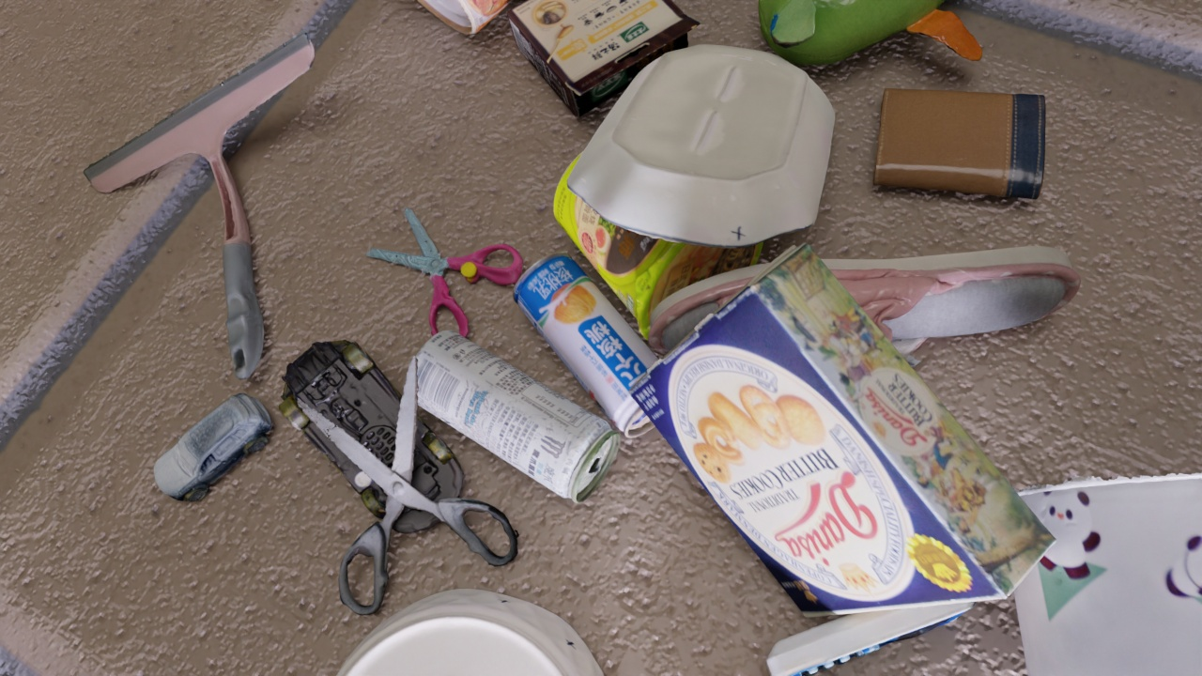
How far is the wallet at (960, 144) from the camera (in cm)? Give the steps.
Edges: (877, 140), (1044, 146)
True size parallel to the image plane: about 12.3 cm
Apparent size = sqrt((1044 - 877)^2 + (146 - 140)^2) = 167 px
Focal length: about 860 px
Depth = focal length * true size / apparent size = 860 * 12.3 / 167 = 63.3 cm
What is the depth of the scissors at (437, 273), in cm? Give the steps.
Edges: (372, 248), (467, 335)
True size parallel to the image plane: about 10.0 cm
Apparent size = sqrt((467 - 372)^2 + (335 - 248)^2) = 129 px
Depth = focal length * true size / apparent size = 860 * 10.0 / 129 = 66.7 cm
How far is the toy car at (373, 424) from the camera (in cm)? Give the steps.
Edges: (290, 363), (435, 525)
True size parallel to the image plane: about 15.3 cm
Apparent size = sqrt((435 - 290)^2 + (525 - 363)^2) = 217 px
Depth = focal length * true size / apparent size = 860 * 15.3 / 217 = 60.6 cm
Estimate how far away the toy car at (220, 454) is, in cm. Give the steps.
Edges: (161, 491), (264, 406)
True size parallel to the image plane: about 9.7 cm
Apparent size = sqrt((264 - 161)^2 + (491 - 406)^2) = 134 px
Depth = focal length * true size / apparent size = 860 * 9.7 / 134 = 62.3 cm
